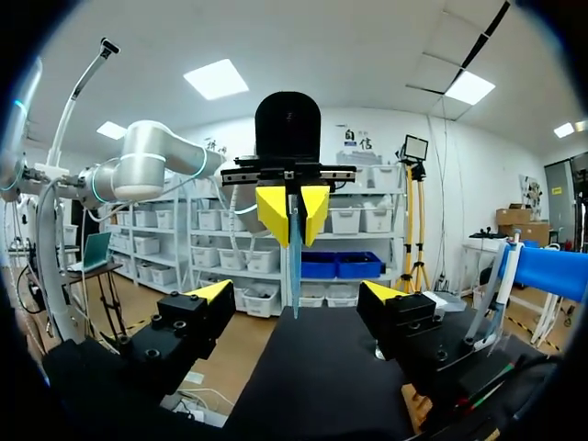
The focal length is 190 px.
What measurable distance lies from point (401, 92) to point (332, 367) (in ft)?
8.74

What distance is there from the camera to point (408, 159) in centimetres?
150.2

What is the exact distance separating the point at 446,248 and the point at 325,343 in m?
2.53

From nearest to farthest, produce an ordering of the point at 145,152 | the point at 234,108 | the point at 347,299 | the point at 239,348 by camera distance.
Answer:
1. the point at 145,152
2. the point at 239,348
3. the point at 347,299
4. the point at 234,108

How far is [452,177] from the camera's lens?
6.789 feet

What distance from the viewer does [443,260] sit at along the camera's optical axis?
79.92 inches

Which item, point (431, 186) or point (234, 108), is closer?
point (431, 186)

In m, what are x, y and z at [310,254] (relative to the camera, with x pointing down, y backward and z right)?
(0.472, -2.238, 0.141)

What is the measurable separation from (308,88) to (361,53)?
84.5 centimetres

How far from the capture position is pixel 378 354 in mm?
337

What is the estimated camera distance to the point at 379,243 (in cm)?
221.4

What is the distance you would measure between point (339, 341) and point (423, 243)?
1.78 m

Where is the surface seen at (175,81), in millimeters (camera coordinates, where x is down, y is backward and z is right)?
(-1544, -1499, -1425)

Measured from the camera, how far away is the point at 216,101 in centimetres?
212.7

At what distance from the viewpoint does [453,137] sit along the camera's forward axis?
2.08m

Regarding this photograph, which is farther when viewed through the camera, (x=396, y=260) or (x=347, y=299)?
(x=396, y=260)

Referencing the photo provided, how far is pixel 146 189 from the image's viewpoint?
0.32 meters

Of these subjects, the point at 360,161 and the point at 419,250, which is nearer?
the point at 419,250

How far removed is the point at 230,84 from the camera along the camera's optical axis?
1.75 metres

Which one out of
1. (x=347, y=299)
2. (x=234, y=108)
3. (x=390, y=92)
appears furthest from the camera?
(x=234, y=108)

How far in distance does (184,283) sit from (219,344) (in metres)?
1.20

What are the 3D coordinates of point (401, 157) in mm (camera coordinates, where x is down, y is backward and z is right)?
(-516, -1519, 938)

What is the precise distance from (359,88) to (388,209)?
4.923 feet
